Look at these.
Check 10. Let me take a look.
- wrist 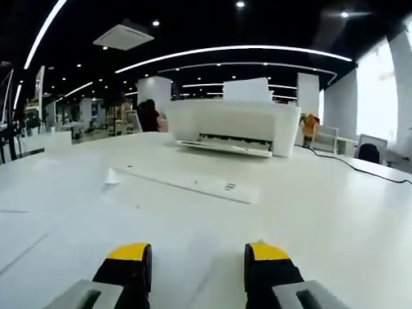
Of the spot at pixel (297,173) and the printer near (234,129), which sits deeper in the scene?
the printer near (234,129)
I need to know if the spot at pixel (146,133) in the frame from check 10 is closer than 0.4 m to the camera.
no
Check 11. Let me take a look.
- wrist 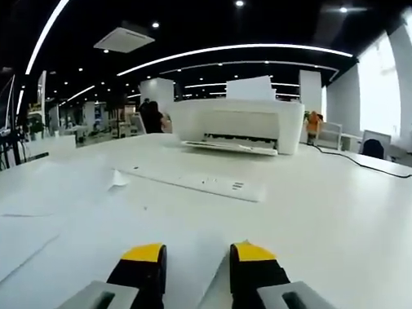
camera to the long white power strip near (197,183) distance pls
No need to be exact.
0.25 m
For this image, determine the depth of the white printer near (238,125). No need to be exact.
0.51 m
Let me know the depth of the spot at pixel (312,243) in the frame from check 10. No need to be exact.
0.12 m
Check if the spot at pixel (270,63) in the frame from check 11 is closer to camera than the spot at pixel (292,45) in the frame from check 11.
no
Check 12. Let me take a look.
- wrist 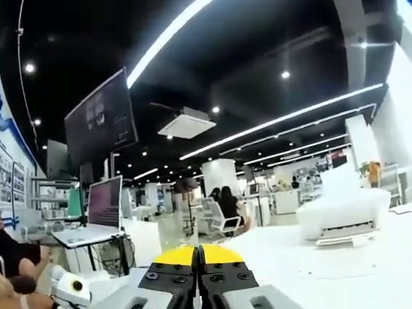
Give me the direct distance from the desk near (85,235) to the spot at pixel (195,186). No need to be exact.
4.32 m
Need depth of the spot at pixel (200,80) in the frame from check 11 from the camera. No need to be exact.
5.11 m
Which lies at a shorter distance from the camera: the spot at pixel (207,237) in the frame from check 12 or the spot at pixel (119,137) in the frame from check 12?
the spot at pixel (119,137) in the frame from check 12
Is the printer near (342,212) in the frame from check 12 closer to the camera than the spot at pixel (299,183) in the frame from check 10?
no
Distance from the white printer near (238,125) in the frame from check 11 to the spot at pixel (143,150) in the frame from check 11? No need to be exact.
0.29 m
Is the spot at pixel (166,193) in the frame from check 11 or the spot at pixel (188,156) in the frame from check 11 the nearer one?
the spot at pixel (166,193) in the frame from check 11
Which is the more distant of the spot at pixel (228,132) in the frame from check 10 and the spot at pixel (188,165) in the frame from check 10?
the spot at pixel (228,132) in the frame from check 10
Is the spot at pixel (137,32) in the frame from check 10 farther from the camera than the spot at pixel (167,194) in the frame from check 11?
yes
